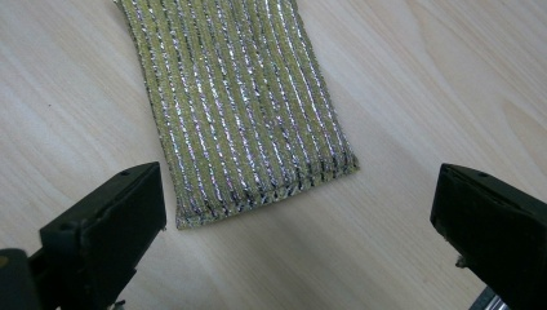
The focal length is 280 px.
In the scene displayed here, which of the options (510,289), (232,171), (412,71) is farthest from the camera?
(412,71)

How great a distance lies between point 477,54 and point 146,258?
220mm

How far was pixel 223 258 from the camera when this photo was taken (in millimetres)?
143

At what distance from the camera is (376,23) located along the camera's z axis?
164mm

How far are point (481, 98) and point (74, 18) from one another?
0.23 meters

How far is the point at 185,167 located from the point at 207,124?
0.02 metres

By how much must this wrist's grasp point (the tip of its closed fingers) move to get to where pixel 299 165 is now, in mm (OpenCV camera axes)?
(5, -1, 33)

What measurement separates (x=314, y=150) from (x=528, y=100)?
5.40 inches

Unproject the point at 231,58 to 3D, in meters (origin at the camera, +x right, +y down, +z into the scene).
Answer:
(-0.022, -0.052, 0.152)

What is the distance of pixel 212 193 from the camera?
0.14m

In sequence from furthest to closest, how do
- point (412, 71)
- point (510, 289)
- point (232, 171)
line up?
1. point (412, 71)
2. point (232, 171)
3. point (510, 289)

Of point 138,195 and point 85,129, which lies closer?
point 138,195

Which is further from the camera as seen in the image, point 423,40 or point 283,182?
point 423,40

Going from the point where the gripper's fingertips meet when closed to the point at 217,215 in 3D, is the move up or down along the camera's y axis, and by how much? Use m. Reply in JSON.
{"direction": "down", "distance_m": 0.024}

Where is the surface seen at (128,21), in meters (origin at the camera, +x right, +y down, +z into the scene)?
(-0.078, -0.072, 0.149)

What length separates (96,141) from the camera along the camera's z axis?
0.472 ft

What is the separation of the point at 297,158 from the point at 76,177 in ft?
0.37

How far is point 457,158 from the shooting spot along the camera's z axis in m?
0.16

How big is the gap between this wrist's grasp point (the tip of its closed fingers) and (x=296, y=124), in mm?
43

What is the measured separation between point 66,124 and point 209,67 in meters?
0.08

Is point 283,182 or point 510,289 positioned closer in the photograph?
point 510,289

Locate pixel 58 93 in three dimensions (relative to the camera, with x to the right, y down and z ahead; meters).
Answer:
(-0.111, -0.032, 0.145)

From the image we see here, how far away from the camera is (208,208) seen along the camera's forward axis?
0.458 feet

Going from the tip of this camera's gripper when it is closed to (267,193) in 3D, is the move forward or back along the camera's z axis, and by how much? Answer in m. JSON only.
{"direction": "forward", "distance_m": 0.030}

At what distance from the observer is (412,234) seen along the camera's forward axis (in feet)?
0.50

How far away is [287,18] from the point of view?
15.8 cm

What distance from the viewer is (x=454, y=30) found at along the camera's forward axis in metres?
0.17
